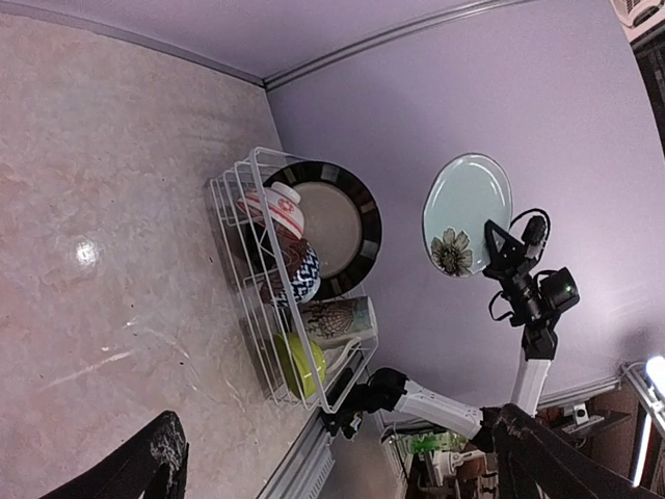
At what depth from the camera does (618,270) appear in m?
0.722

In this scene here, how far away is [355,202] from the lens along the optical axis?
57.3 cm

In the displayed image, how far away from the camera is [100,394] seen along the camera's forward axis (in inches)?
11.69

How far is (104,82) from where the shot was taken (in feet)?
1.247

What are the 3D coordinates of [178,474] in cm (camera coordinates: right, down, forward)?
(-4.5, 6.5, 8.7)

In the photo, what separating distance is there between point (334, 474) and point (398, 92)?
2.856 feet

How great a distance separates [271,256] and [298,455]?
0.358 meters

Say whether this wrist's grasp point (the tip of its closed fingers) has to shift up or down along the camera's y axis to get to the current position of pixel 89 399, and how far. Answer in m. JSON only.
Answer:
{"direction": "down", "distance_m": 0.096}

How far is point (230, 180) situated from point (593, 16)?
0.944 m

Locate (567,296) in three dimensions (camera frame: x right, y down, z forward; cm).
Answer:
(41.6, 8.2, 55.9)

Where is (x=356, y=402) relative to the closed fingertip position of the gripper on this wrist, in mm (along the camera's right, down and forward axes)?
(49, 281, 659)

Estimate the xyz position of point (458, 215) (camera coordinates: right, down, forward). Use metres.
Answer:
(0.195, -0.054, 0.552)

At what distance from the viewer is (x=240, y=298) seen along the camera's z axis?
0.565 meters

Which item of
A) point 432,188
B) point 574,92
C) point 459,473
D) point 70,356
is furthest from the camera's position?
point 459,473

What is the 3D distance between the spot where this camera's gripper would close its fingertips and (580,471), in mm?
64

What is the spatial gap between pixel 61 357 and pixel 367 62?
0.857m

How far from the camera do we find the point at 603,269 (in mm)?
737

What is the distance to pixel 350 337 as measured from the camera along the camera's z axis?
61.4 cm

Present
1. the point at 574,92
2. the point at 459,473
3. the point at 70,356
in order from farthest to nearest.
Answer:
the point at 459,473, the point at 574,92, the point at 70,356

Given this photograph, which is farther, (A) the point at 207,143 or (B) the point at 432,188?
(A) the point at 207,143

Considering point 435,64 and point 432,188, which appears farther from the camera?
point 435,64

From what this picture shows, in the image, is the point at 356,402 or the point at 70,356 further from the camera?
the point at 356,402

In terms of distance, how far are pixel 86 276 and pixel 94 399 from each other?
127mm

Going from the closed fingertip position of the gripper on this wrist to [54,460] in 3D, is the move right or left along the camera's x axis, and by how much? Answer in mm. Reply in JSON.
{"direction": "left", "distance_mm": 252}

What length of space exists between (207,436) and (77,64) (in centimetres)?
50.1

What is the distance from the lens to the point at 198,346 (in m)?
0.453

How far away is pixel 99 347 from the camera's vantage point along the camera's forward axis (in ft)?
1.030
